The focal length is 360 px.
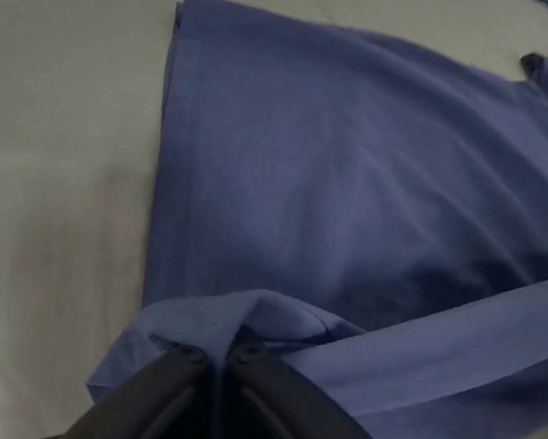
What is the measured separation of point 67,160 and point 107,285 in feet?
0.258

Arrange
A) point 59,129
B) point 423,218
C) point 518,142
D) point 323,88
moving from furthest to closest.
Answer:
point 518,142, point 323,88, point 423,218, point 59,129

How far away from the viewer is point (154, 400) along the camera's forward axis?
72mm

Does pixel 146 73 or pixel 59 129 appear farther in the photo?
pixel 146 73

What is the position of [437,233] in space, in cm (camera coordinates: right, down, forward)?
(10.6, 1.1, 22.2)

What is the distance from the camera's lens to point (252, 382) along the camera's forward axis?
0.273ft

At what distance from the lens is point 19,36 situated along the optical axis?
0.687ft

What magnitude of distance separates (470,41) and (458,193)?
0.302 meters

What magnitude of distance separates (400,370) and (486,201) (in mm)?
166

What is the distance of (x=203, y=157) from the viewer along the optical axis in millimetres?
205

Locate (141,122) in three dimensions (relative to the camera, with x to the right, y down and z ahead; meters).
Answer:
(-0.082, -0.059, 0.209)

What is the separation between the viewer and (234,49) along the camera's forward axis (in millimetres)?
245

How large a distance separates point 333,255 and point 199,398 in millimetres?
125

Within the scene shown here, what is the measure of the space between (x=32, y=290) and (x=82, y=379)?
51 millimetres

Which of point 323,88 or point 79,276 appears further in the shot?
point 323,88

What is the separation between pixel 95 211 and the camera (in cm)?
17.8

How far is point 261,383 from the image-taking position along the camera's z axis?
82mm

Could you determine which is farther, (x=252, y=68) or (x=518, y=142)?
(x=518, y=142)

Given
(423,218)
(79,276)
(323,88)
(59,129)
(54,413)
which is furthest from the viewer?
(323,88)

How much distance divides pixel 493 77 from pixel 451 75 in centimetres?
8.1

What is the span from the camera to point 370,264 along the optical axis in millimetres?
202

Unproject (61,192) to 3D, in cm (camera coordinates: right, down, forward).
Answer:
(-11.6, -1.3, 17.6)

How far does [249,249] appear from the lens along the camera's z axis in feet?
0.616
